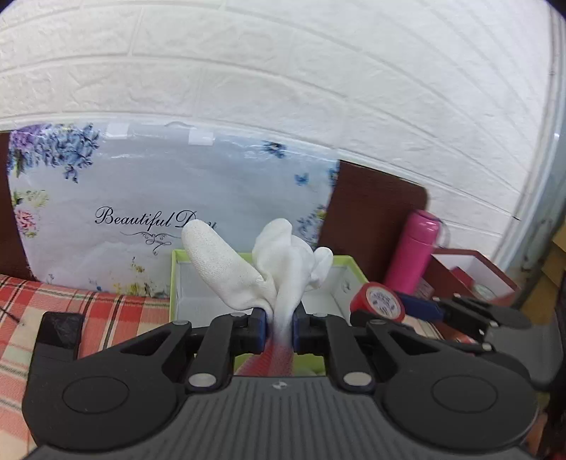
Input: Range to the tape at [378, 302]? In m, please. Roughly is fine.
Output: 0.20 metres
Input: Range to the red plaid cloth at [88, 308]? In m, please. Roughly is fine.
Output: 0.31 metres
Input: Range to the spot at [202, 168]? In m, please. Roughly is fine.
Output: 0.31 metres
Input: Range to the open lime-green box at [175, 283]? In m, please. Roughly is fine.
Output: 0.31 metres
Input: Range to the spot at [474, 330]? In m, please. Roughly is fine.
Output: 0.16 metres
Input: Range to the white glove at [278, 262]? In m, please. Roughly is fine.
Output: 0.15 metres
